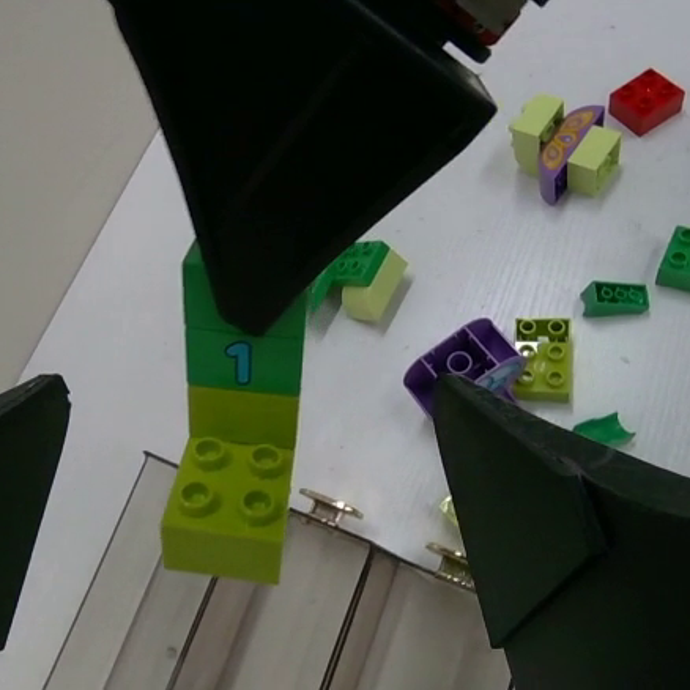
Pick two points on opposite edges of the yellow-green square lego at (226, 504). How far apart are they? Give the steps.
Actual size ≈ 3.5 cm
Edges: (216, 576), (235, 445)
Size in pixels = √((235 - 216)² + (576 - 445)²) = 132 px
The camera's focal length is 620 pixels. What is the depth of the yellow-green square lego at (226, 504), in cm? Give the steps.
Distance from the camera = focal length × actual size / size in pixels = 620 × 3.5 / 132 = 16.4 cm
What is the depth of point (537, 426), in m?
0.10
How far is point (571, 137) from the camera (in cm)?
40.0
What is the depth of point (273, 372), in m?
0.16
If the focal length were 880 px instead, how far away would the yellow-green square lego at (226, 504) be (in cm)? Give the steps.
Distance from the camera = focal length × actual size / size in pixels = 880 × 3.5 / 132 = 23.3 cm
